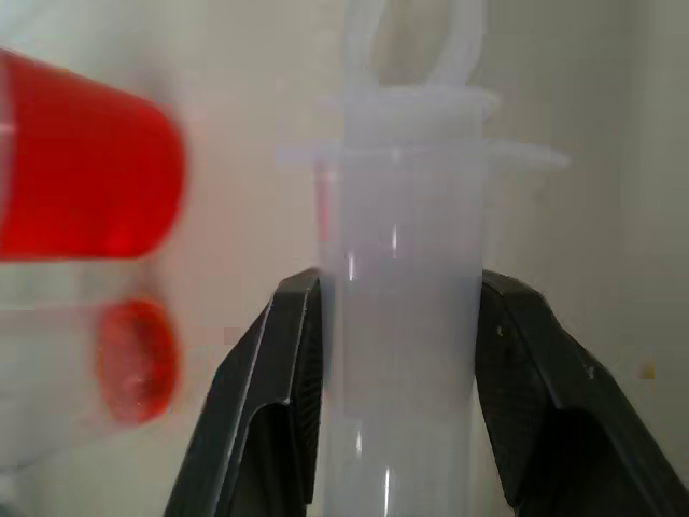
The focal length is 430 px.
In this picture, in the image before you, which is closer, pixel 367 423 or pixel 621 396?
pixel 621 396

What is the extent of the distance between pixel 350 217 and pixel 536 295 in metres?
0.04

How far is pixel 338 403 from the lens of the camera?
0.09 meters

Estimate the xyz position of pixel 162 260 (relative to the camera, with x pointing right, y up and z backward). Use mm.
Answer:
(-83, -1, -201)

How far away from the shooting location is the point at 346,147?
0.08m

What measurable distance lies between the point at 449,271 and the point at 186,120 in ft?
0.50

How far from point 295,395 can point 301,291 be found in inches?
0.80

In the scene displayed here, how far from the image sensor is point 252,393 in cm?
6.0

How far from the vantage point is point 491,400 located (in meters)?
0.07

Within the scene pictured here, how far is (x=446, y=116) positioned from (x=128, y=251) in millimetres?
179

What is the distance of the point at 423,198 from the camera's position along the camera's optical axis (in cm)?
7.7

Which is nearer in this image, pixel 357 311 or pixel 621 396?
pixel 621 396

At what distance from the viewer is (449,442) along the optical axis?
0.09m

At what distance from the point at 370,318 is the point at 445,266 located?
17 mm

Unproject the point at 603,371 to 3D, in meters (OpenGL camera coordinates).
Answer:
(0.038, -0.016, -0.061)

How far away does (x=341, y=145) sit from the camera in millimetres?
76

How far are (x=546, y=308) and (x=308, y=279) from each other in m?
0.04

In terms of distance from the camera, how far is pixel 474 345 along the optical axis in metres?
0.08

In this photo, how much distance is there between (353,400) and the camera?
85mm

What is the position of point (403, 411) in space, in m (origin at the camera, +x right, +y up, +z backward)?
(0.013, -0.031, -0.085)
